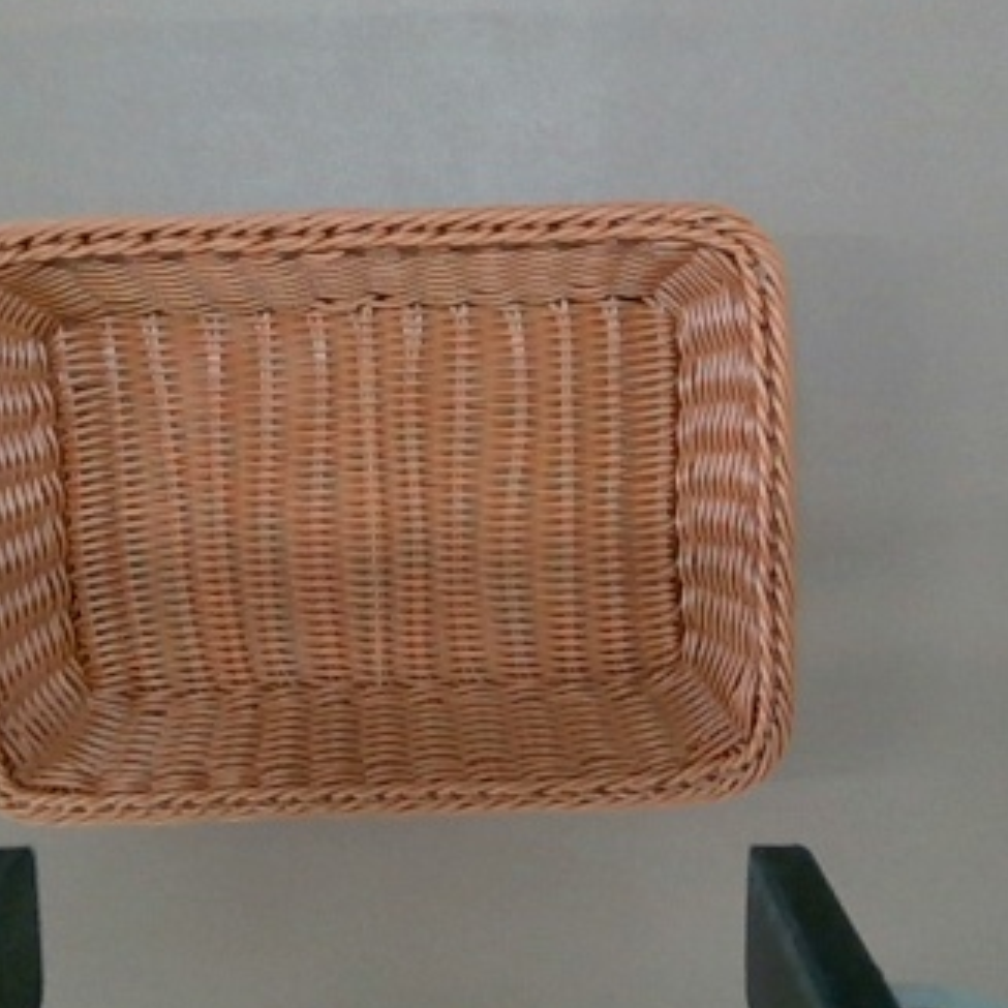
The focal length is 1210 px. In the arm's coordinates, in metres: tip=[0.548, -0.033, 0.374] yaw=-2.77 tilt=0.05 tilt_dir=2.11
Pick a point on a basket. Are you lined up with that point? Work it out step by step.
Basket: pixel (342, 513)
Going straight down, the gripper lands at: (443, 448)
Offset right in the image ≈ -0.045 m
Offset up in the image ≈ -0.028 m
Image right, in the arm's axes = (cos(yaw), sin(yaw)) = (cos(-2.77), sin(-2.77)) = (-0.932, -0.363)
Image up, in the arm's axes = (-sin(yaw), cos(yaw)) = (0.363, -0.932)
Move = offset right × image right + offset up × image up = -0.045 × (-0.932, -0.363) + (-0.028) × (0.363, -0.932) = (0.032, 0.042) m
Target = tip + move = (0.548, -0.033) + (0.032, 0.042) = (0.580, 0.009) m
Distance to move = √(0.032² + 0.042²) = 0.053 m
Lined up (within 0.02 m)? 0.053 ≥ 0.02, so no
